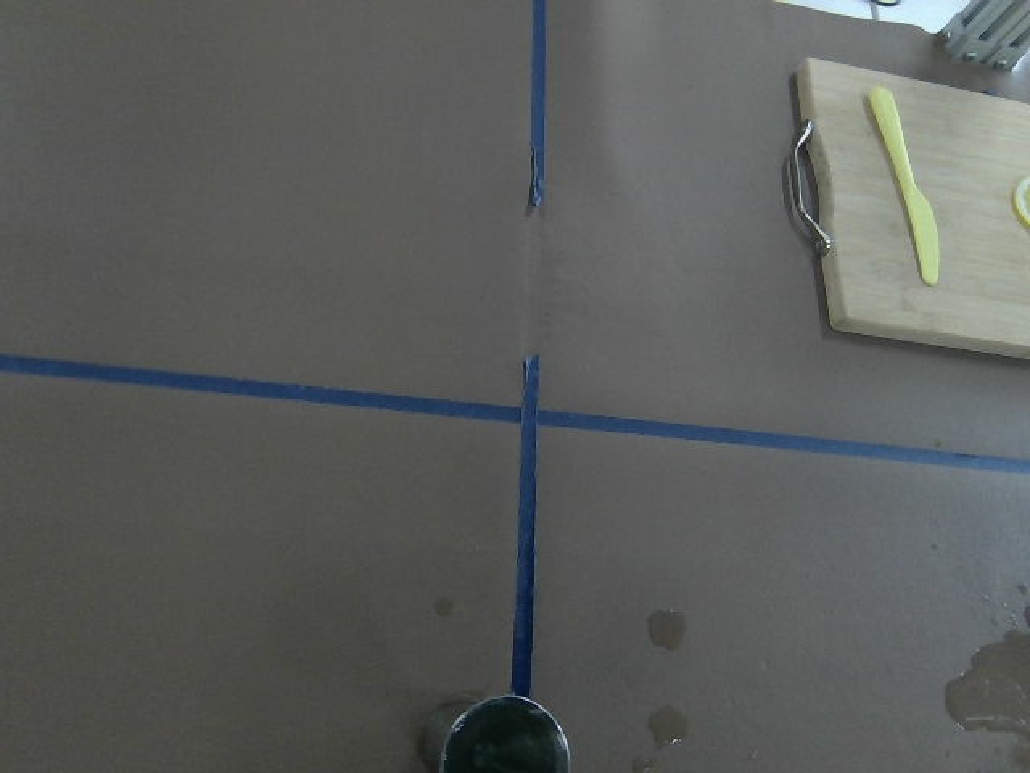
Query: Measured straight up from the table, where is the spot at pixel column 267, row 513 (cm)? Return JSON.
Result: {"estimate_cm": 0.0}
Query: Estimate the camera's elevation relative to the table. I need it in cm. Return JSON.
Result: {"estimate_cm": 41.2}
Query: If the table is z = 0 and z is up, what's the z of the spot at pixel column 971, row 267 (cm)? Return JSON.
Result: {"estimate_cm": 1.6}
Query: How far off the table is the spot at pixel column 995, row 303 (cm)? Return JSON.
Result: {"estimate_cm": 1.6}
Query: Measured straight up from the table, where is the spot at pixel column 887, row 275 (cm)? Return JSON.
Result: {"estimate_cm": 1.6}
